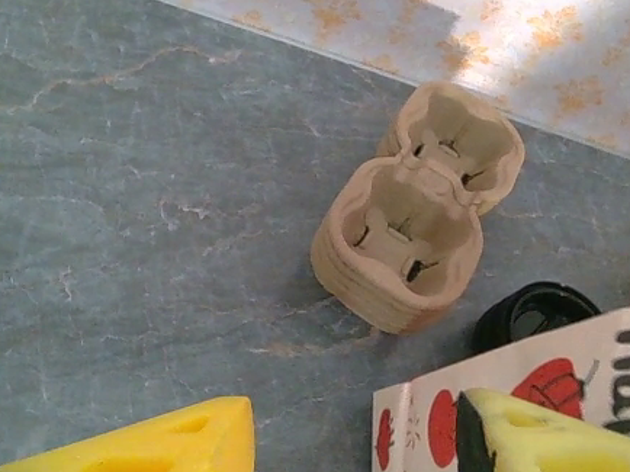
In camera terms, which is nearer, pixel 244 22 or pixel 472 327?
pixel 472 327

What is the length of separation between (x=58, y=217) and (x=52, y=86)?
0.402 ft

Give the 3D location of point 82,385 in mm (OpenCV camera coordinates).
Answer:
(-147, 94, 373)

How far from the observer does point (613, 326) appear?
0.182 metres

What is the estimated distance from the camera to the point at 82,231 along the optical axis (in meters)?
0.420

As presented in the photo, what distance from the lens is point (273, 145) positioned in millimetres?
502

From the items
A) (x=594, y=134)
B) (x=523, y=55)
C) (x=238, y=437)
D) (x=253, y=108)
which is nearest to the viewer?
(x=238, y=437)

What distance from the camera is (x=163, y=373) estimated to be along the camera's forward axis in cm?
38.9

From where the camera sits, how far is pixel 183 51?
1.725 ft

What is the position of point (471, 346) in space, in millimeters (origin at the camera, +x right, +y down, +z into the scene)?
(127, 90, 462)

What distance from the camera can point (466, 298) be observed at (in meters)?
0.483

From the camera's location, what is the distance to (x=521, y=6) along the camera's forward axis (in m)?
0.528

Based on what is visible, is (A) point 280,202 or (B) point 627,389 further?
(A) point 280,202

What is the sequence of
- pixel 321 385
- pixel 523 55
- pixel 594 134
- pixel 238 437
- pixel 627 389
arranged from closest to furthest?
pixel 238 437 → pixel 627 389 → pixel 321 385 → pixel 523 55 → pixel 594 134

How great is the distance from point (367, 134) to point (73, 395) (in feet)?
1.083

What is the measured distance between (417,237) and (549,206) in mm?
204

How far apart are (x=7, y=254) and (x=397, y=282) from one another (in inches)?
10.38

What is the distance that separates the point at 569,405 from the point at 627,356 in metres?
0.027

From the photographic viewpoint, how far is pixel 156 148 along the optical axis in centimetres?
46.9

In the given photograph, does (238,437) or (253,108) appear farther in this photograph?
(253,108)

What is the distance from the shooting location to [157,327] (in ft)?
1.320

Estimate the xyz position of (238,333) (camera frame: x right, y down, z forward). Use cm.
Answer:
(-5.4, 6.9, 41.6)

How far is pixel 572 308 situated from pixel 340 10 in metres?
0.355
